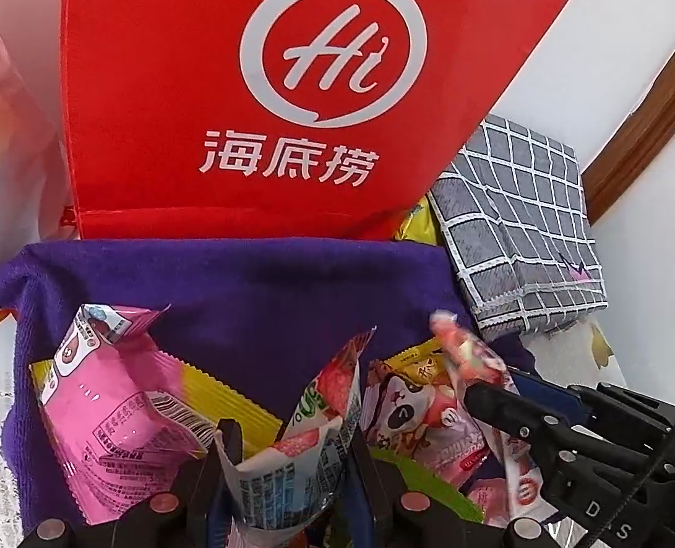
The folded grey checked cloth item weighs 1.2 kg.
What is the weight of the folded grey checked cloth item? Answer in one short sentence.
It weighs 1.2 kg.
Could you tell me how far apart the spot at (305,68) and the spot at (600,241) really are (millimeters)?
641 millimeters
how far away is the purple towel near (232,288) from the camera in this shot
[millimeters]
225 millimeters
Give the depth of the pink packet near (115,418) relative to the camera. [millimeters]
102 millimeters
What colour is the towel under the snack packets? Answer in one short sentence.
The towel is purple.
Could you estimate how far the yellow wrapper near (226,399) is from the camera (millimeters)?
128 millimeters
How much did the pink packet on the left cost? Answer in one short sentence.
I can't tell its price from the photo.
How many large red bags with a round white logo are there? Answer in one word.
One
